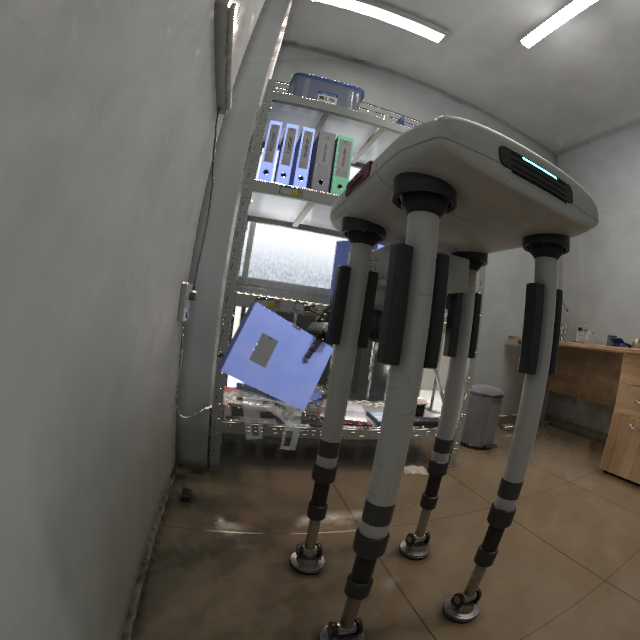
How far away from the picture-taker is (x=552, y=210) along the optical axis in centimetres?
41.7

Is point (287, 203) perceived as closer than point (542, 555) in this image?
No

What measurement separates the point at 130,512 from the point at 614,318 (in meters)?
3.02

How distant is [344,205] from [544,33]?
2.01 meters

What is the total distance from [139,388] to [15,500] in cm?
48.8

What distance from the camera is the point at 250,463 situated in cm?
135.0

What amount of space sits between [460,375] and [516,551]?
680 millimetres

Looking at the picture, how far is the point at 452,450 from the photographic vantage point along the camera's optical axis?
1.51 m

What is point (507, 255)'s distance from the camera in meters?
2.28

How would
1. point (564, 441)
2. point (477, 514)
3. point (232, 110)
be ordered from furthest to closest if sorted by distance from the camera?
1. point (564, 441)
2. point (232, 110)
3. point (477, 514)

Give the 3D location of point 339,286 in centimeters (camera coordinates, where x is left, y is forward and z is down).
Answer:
(-4.1, 69.8, -7.1)

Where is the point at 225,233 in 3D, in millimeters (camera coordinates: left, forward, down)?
(363, 1214, -332)

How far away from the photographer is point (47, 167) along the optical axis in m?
0.21

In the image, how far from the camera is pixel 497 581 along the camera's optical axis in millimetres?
639

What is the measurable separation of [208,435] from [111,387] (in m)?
0.85

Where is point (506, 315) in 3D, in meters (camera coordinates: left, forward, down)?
(-1.437, 2.291, -0.035)

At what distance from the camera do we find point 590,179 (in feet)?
6.78

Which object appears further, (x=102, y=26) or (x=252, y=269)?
(x=252, y=269)

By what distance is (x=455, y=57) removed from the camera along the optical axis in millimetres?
1677

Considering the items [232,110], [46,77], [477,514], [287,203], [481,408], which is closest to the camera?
[46,77]

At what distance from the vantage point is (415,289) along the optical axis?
44.8 cm

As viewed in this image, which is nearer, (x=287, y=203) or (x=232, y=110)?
(x=232, y=110)

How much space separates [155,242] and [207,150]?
0.58m
